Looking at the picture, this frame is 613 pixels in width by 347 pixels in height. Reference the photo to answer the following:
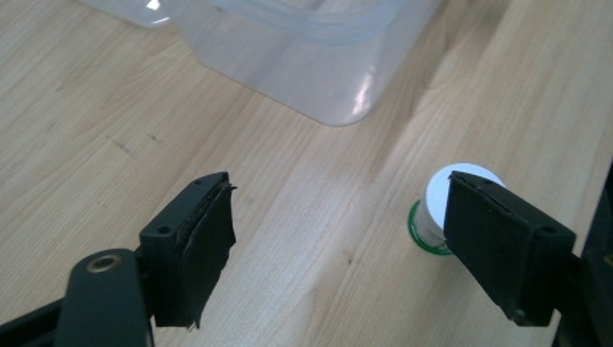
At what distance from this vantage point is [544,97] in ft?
0.741

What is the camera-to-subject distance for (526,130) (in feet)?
0.716

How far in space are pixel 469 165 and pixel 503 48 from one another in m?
0.144

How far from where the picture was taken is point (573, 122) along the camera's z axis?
217 mm

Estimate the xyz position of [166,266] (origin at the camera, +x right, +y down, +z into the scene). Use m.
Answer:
(-0.030, 0.020, 0.067)

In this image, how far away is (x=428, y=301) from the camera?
0.612 ft

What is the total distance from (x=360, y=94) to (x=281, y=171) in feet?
0.254

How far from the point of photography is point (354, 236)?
0.677 ft

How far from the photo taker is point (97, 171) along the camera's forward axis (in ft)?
0.819

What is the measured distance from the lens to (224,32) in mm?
206

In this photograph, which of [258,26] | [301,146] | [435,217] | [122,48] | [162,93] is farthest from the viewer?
[122,48]

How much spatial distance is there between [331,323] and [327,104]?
14.2 cm

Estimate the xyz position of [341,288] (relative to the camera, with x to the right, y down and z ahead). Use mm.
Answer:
(22, 71, 195)

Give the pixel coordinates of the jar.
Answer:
[444,206]

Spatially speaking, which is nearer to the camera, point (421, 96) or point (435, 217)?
point (435, 217)

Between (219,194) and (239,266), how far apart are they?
0.447 feet

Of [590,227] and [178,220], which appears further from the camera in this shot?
[590,227]

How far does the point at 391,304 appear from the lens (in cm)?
18.9
